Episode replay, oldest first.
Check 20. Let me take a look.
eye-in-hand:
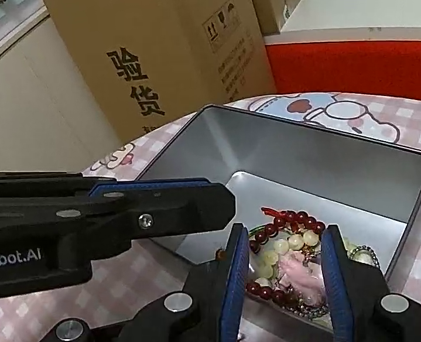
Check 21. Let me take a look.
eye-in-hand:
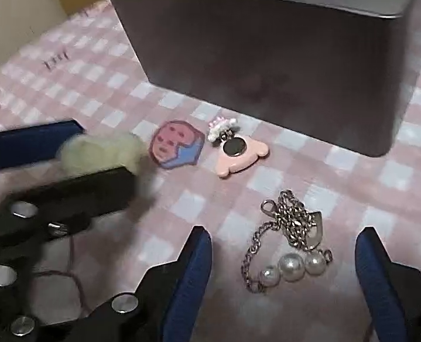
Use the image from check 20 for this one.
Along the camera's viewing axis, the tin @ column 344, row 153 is 17.8 cm out.
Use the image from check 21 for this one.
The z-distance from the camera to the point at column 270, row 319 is 11.5 cm.
